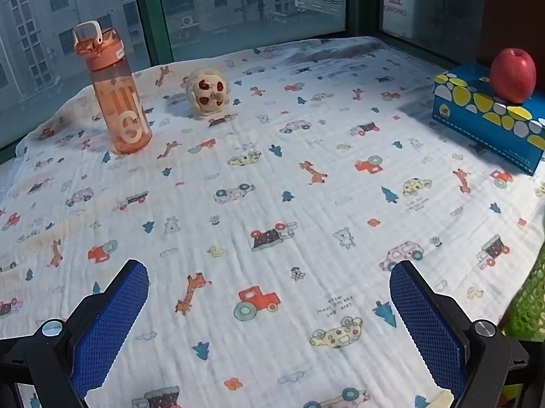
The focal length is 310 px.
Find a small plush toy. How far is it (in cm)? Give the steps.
Location: (207, 88)
Edges: (203, 69), (214, 113)
Apparent size = √((214 − 203)² + (113 − 69)²) = 45 px
True size ≈ 8.3 cm
Distance from the camera = focal length × true size ÷ apparent size = 310 × 8.3 ÷ 45 = 57.2 cm
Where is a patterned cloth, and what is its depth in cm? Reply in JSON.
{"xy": [268, 360], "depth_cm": 23.2}
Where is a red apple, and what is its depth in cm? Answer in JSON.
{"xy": [512, 74], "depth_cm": 32.6}
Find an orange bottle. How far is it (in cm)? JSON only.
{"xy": [102, 52], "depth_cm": 37.9}
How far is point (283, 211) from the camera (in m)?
0.369
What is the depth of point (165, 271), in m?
0.315
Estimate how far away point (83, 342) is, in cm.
6.2
